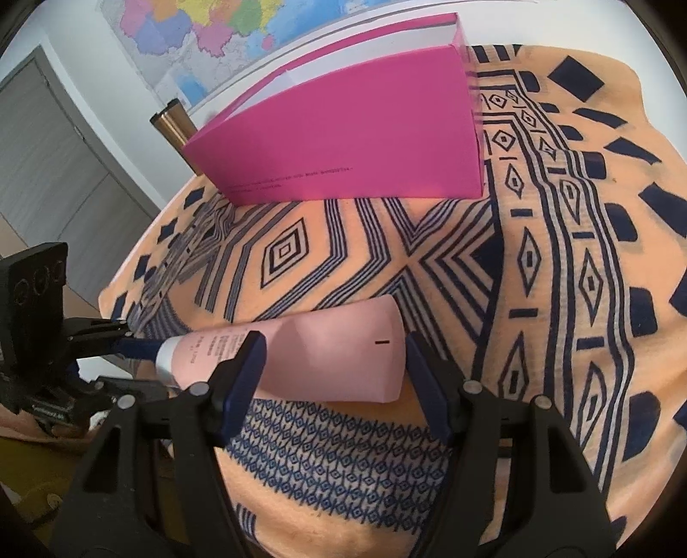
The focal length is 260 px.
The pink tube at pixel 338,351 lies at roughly 12cm from the camera.
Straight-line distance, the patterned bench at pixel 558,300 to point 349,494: 14cm.
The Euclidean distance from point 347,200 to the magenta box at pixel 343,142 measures 6cm.
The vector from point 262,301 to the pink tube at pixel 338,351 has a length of 9cm.
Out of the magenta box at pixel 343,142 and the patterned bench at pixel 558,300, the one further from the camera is the magenta box.
